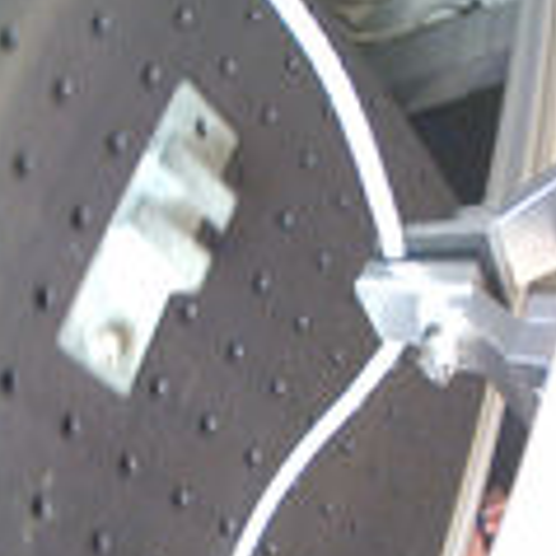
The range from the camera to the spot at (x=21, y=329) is 0.153 m.
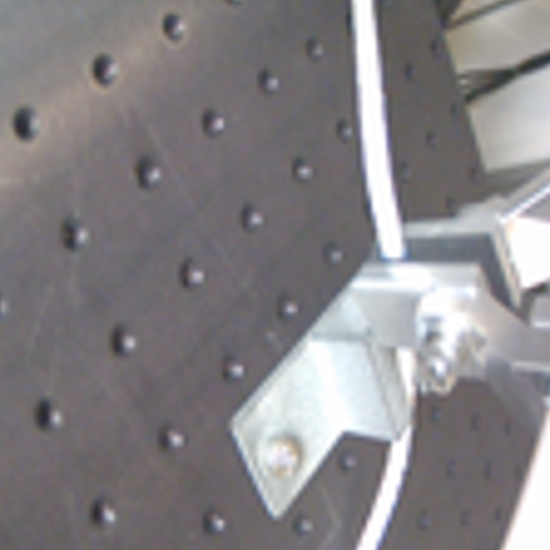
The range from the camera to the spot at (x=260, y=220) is 0.164 m.
